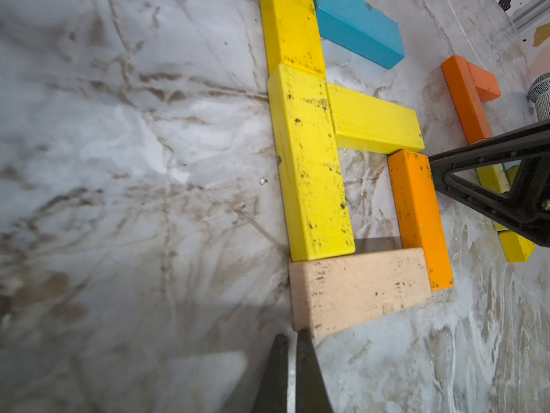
Q: Pick the farther one: point (424, 203) or point (78, 157).
A: point (424, 203)
Q: I'd like to know which is nearer the camera: point (334, 35) or point (244, 146).
A: point (244, 146)
Q: What's the camera's distance to point (264, 165)? (in mm)
A: 114 mm
Q: Range to point (384, 296)? (in mm)
A: 113 mm
Q: Point (193, 16) is how far from the camera? (in mm)
A: 114 mm
